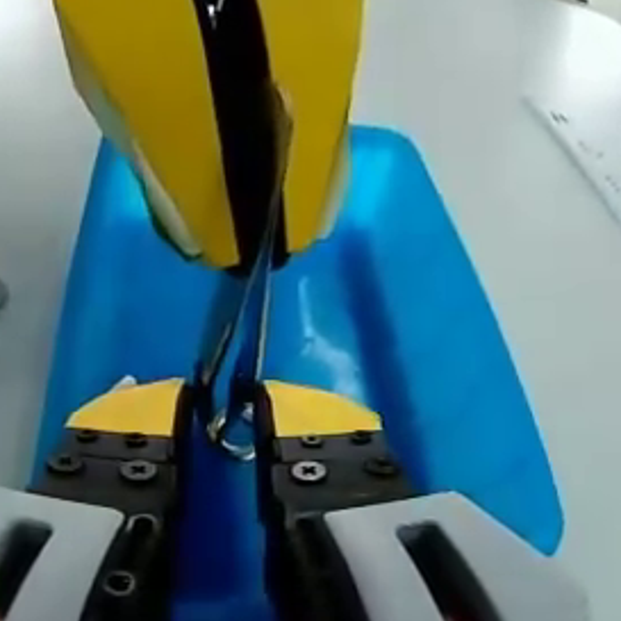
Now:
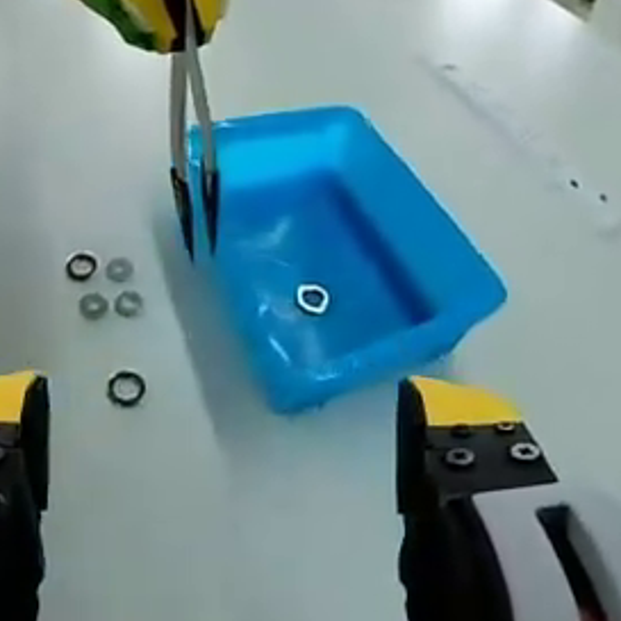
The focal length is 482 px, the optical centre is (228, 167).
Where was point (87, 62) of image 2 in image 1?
hidden
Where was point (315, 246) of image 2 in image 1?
[287, 343]
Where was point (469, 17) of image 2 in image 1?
[590, 69]
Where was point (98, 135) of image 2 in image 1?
[67, 114]
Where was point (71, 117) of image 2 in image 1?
[49, 86]
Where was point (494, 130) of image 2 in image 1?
[604, 212]
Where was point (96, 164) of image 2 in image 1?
[43, 149]
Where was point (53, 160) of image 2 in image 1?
out of view
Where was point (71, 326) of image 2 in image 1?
out of view
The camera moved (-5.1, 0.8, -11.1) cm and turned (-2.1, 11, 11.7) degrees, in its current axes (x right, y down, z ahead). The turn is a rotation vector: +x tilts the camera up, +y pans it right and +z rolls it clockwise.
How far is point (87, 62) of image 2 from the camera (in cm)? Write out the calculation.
Same point in image 1: hidden, so can't triangulate
Estimated depth ≈ 44.2 cm
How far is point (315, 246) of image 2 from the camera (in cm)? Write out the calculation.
Same point in image 1: (287, 343)
Lens distortion: too large to triangulate
Estimated depth ≈ 28.3 cm
